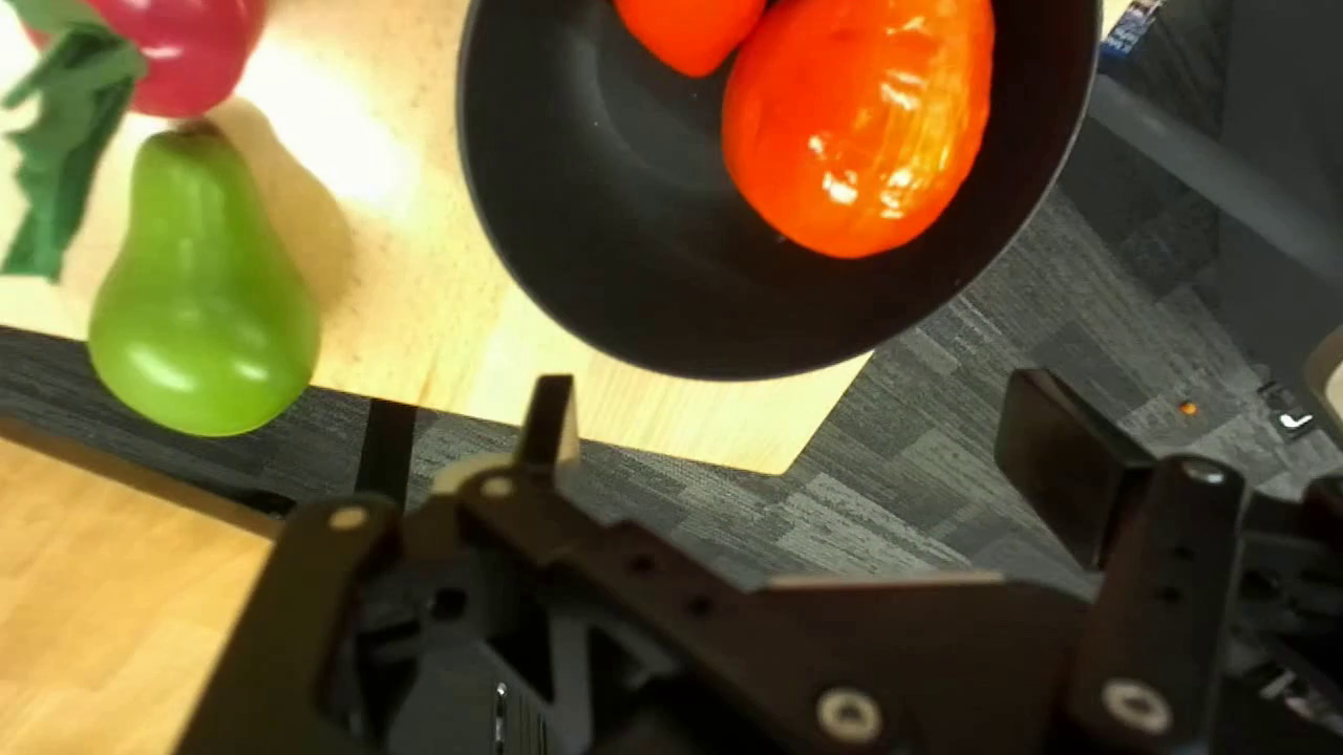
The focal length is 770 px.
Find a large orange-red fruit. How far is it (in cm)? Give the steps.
Position in the image: (859, 125)
Edge pixels: (722, 129), (985, 129)
Size in the image = 985 - 722 = 263 px
Physical size ≈ 7.3 cm
Depth = focal length × physical size / size in the image = 770 × 7.3 / 263 = 21.4 cm
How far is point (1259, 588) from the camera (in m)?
0.109
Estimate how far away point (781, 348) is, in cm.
26.8
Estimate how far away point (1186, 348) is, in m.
1.659
